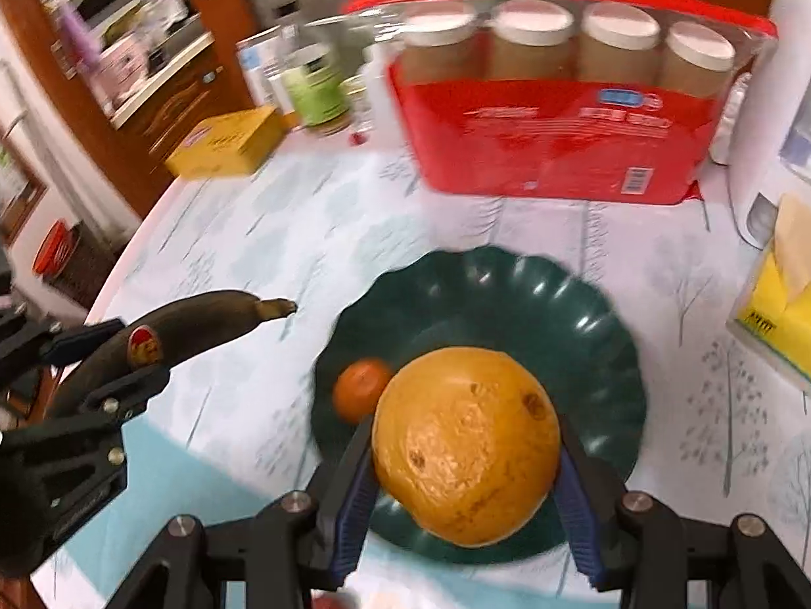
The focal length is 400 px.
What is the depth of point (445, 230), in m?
0.375
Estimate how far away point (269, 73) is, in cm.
41.9
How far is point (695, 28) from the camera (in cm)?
20.4
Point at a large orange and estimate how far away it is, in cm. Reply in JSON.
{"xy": [466, 446], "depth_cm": 9.0}
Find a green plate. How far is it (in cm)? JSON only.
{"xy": [601, 327], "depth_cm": 28.8}
